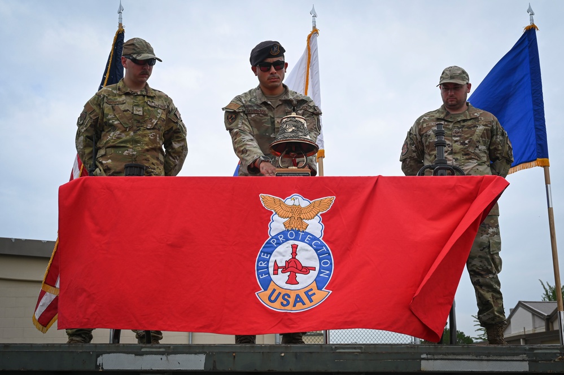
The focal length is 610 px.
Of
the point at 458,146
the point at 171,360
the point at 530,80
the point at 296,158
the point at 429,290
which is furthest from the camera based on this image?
the point at 530,80

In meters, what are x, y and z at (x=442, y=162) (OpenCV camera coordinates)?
(0.89, -0.14, 3.39)

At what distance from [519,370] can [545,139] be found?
515 centimetres

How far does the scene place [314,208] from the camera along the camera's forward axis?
306 cm

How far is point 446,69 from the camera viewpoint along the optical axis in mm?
4578

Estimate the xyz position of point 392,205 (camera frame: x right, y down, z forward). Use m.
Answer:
(0.55, 0.09, 3.08)

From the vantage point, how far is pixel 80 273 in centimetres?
305

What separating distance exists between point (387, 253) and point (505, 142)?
2.03 meters

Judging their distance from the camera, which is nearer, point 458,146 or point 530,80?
point 458,146

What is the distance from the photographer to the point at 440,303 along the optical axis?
296 centimetres

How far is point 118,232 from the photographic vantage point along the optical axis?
307 cm

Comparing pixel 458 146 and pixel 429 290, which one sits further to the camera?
pixel 458 146

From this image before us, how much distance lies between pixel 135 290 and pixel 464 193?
172cm

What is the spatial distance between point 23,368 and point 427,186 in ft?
6.68

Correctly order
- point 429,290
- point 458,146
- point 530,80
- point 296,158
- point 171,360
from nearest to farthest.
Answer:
point 171,360, point 429,290, point 296,158, point 458,146, point 530,80

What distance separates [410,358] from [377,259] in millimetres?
616

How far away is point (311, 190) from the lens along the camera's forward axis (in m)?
3.09

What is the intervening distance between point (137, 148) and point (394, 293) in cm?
220

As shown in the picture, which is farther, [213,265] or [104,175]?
[104,175]

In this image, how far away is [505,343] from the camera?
370 centimetres

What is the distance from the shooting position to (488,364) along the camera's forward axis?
2459 mm

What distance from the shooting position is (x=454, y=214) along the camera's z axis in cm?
312

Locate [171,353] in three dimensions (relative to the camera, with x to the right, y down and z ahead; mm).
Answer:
(-440, 663, 2449)
